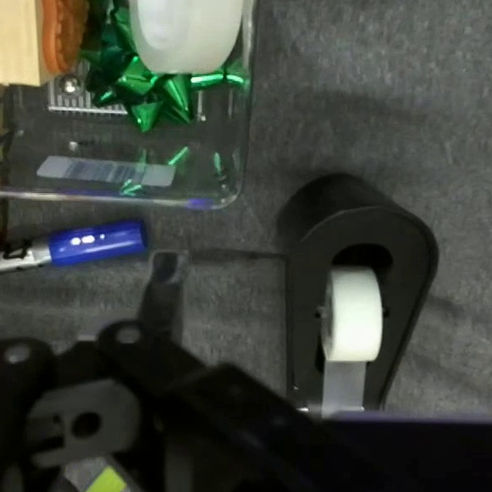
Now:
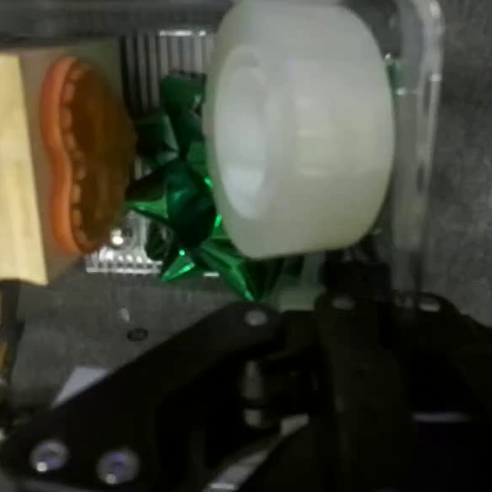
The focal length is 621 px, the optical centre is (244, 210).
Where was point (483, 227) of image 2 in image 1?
[322, 82]
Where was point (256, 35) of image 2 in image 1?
out of view
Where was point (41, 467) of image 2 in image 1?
on the gripper
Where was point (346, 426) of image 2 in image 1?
on the gripper
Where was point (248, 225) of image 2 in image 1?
[168, 51]
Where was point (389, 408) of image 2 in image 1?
on the gripper
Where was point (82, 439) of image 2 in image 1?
on the gripper
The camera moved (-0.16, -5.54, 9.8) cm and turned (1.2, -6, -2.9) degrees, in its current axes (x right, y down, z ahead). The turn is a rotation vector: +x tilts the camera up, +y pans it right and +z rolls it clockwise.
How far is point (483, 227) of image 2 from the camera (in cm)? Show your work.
In image 1: (322, 82)
Lens distortion: small
Without the rotation = (322, 82) rotated by (-1.2, 6, 2.9) degrees = (395, 99)
Disparity in y = 99 - 227 = -128 px
Pixels from centre = 99 - 210 = -111 px
Depth = (focal length * move down - pixels from centre * move ahead) / disparity = (621 * (-5.54) - (-111) * 9.8) / (-128) = (-3440.34 - (-1087.8)) / (-128) = -2352.54 / (-128) = 18.4 cm
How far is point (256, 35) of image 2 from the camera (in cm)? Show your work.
In image 1: out of view, so can't triangulate
Depth by eye: about 11.4 cm
